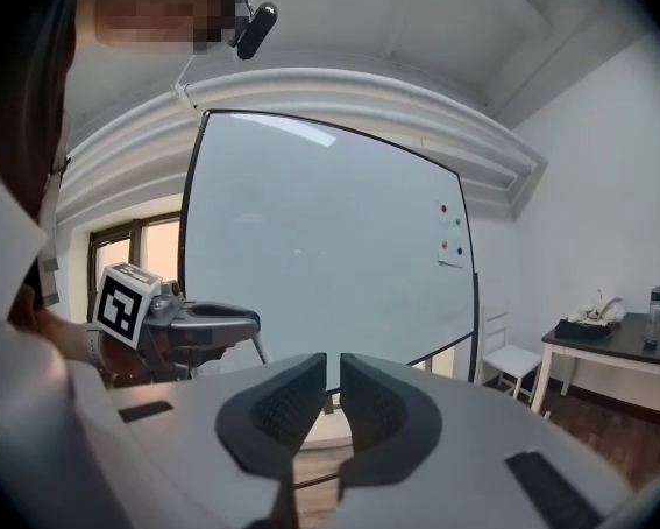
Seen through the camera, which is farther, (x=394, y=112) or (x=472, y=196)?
(x=472, y=196)

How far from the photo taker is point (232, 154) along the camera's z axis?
16.66 inches

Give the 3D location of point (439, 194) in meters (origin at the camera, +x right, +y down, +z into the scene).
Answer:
(0.514, -0.339, 0.719)

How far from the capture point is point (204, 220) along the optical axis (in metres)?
0.388

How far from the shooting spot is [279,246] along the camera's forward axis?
1.486ft

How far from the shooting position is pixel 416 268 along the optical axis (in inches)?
24.26

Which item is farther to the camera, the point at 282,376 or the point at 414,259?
the point at 414,259

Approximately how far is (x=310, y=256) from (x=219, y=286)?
0.245m

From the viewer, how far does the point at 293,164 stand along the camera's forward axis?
1.597ft

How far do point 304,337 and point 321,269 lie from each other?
0.191m

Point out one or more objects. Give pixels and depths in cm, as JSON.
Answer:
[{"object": "whiteboard", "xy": [325, 259], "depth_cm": 49.4}]

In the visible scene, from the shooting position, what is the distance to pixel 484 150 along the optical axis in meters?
0.896

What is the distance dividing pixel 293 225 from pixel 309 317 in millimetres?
253

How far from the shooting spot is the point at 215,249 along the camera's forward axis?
39.4cm

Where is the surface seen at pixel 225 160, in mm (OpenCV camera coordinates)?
(-294, -293, 415)

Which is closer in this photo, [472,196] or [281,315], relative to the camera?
[281,315]

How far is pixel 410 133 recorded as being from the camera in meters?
0.874

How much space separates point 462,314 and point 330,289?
2.305ft
